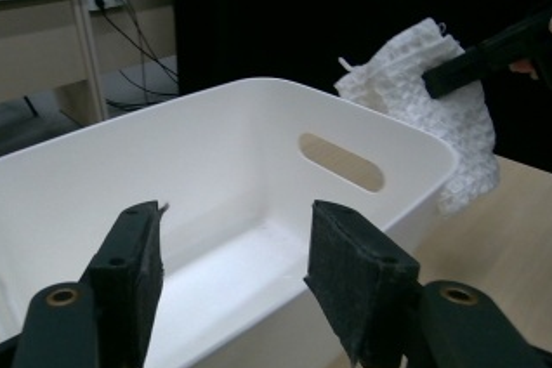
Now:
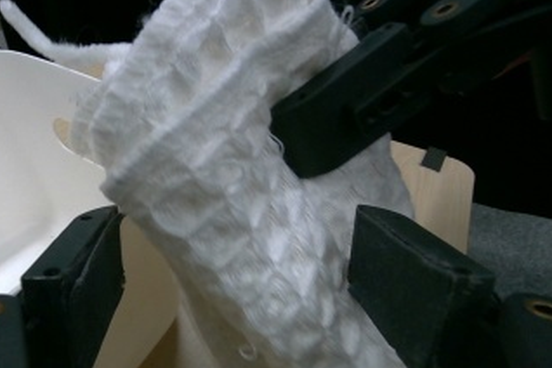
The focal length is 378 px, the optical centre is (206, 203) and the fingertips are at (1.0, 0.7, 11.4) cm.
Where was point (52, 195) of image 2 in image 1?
[272, 194]
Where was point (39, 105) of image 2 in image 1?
[293, 121]
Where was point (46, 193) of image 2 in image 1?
[267, 192]
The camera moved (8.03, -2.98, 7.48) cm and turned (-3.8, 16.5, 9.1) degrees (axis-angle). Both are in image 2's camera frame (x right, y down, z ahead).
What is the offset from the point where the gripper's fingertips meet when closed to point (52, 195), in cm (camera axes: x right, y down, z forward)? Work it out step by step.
Match in image 1: (272, 194)
Lens distortion: small
With the camera's turn undone = (272, 194) rotated by (3.8, -16.5, -9.1) degrees = (158, 167)
Disparity in x = 158 − 52 = 106 px
Pixels from centre = 158 − 206 = -48 px
Depth = (focal length × move right − pixels from centre × move ahead) ÷ disparity = (378 × 8.03 − (-48) × 7.48) ÷ 106 = (3035.34 − (-359.04)) ÷ 106 = 3394.38 ÷ 106 = 32.0 cm
Right of the camera = (x − centre x) × depth ÷ focal length = (52 − 206) × 32.0 ÷ 378 = -13.0 cm
Down from the camera = (y − centre y) × depth ÷ focal length = (195 − 203) × 32.0 ÷ 378 = -0.7 cm
From the fingertips = (right, down, depth) − fingertips = (-13.0, -0.7, 32.0) − (1.0, 0.7, 11.4) = (-14.0, -1.4, 20.6) cm
Would closing now pinch that exact spot? no
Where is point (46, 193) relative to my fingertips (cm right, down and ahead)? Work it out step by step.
Match in image 1: (267, 192)
Lens distortion: small
With the camera's turn undone = (267, 192) rotated by (3.8, -16.5, -9.1) degrees = (153, 166)
Disparity in x = 153 − 46 = 107 px
Pixels from centre = 153 − 206 = -53 px
Depth = (focal length × move right − pixels from centre × move ahead) ÷ disparity = (378 × 8.03 − (-53) × 7.48) ÷ 107 = (3035.34 − (-396.44)) ÷ 107 = 3431.78 ÷ 107 = 32.1 cm
Right of the camera = (x − centre x) × depth ÷ focal length = (46 − 206) × 32.1 ÷ 378 = -13.6 cm
Down from the camera = (y − centre y) × depth ÷ focal length = (193 − 203) × 32.1 ÷ 378 = -0.8 cm
From the fingertips = (right, down, depth) − fingertips = (-13.6, -0.8, 32.1) − (1.0, 0.7, 11.4) = (-14.6, -1.5, 20.7) cm
Would closing now pinch that exact spot? no
